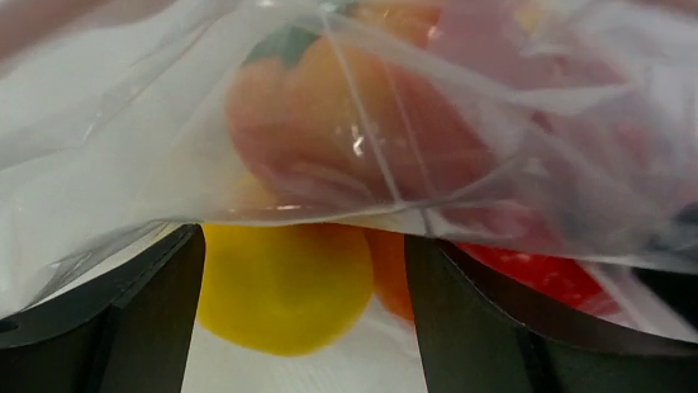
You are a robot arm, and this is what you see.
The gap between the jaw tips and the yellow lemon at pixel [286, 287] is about 0.021m.
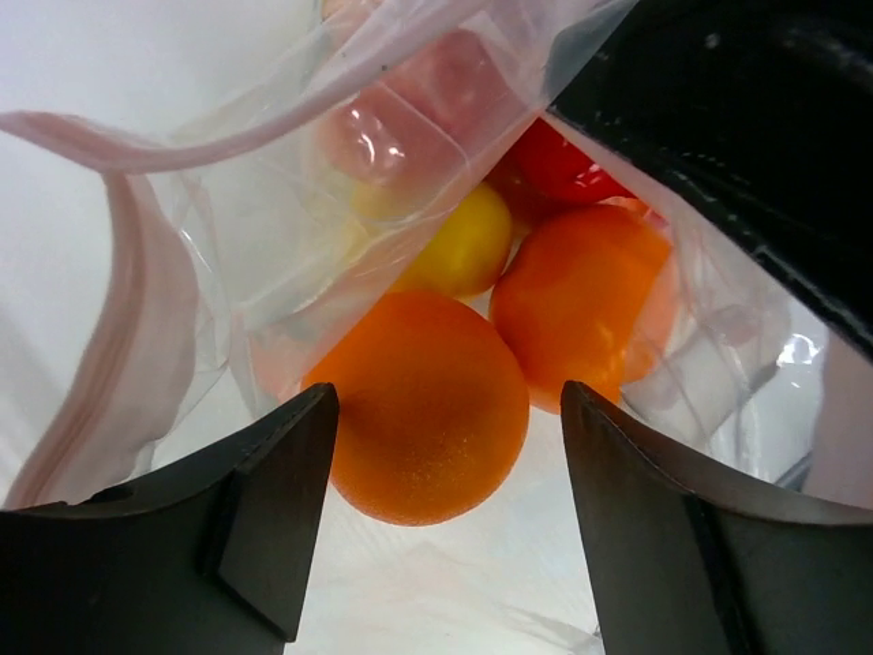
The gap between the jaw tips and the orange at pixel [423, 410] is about 0.013m.
